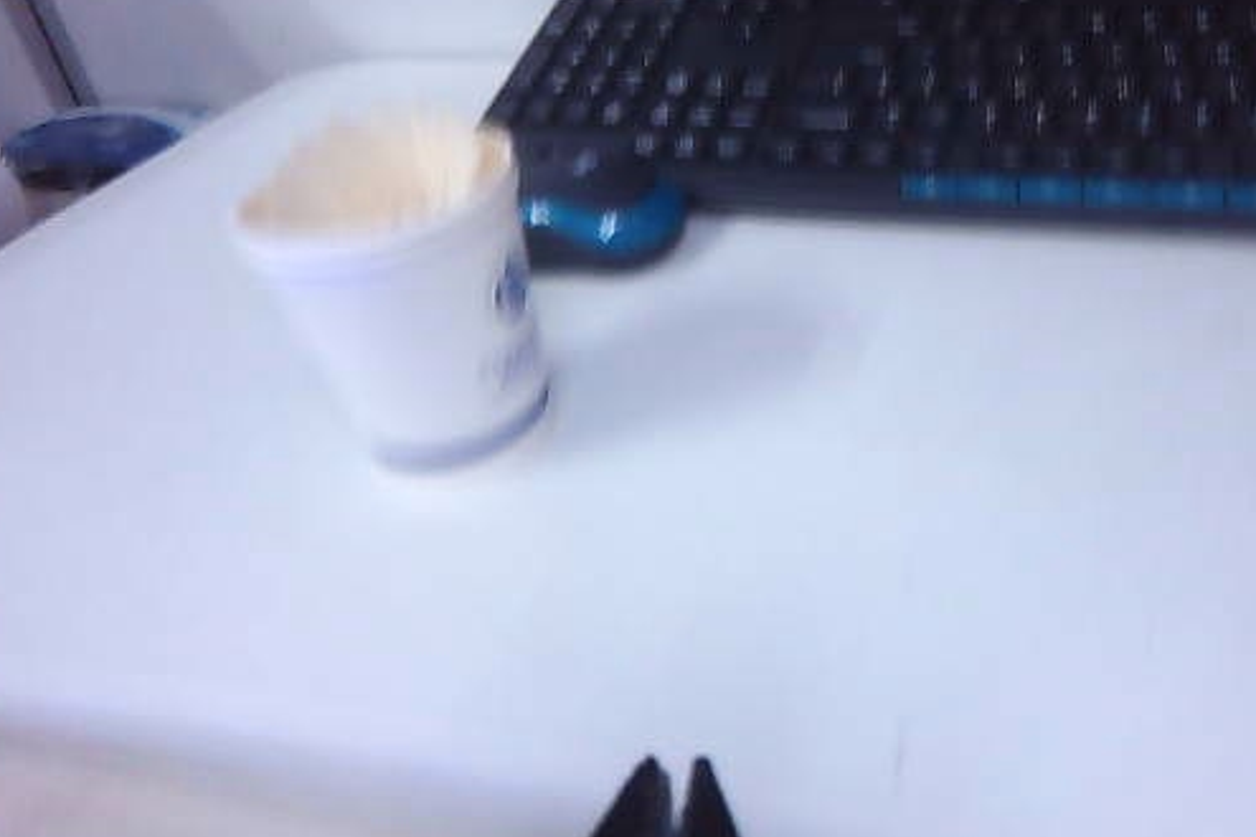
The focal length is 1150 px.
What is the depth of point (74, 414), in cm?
41.5
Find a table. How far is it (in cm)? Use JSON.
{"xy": [1031, 559], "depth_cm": 28.9}
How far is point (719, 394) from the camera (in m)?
0.366
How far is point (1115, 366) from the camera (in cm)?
35.1
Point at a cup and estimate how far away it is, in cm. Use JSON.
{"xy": [407, 292], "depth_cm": 29.7}
